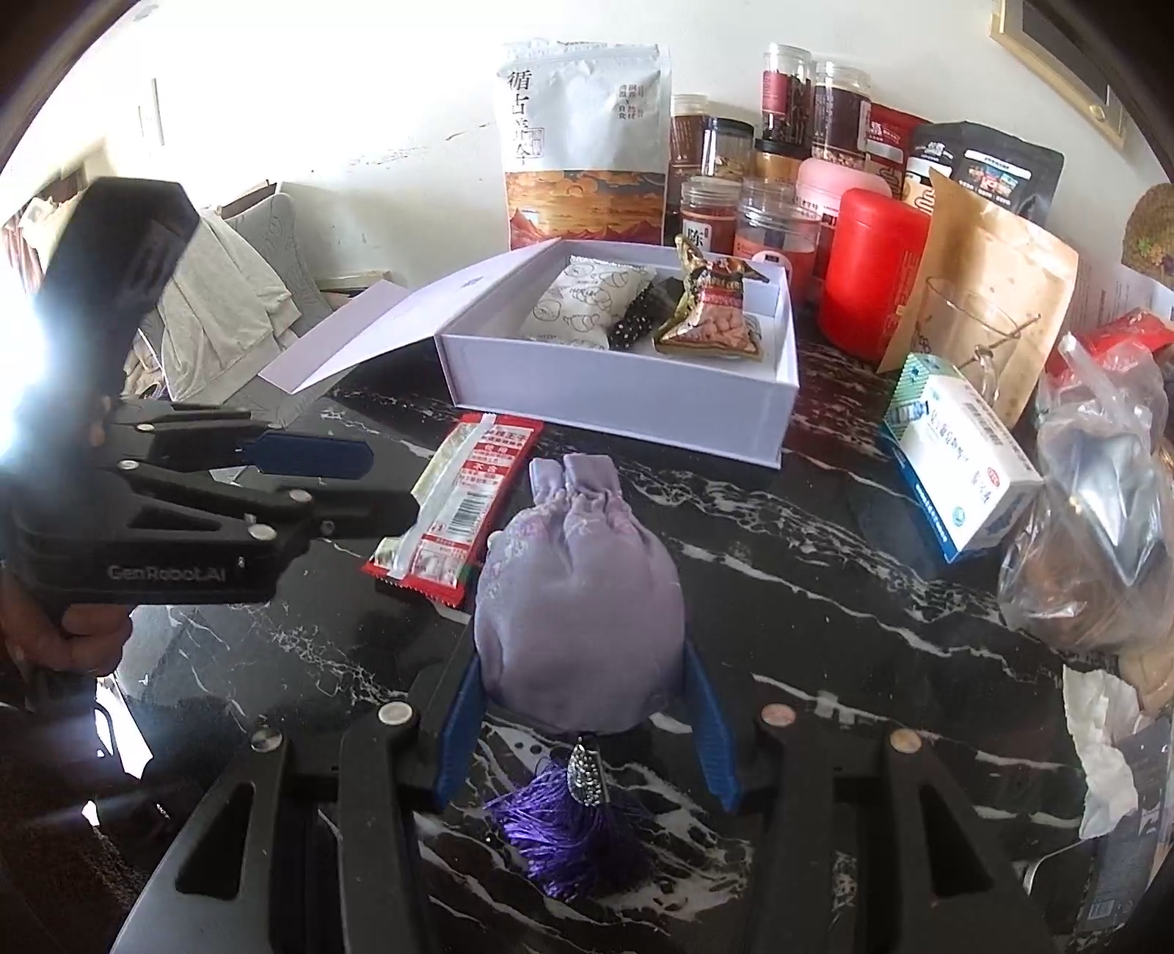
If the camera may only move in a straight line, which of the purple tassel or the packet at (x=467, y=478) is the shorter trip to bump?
the purple tassel
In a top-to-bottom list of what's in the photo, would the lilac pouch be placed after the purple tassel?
no
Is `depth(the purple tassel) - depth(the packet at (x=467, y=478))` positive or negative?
negative
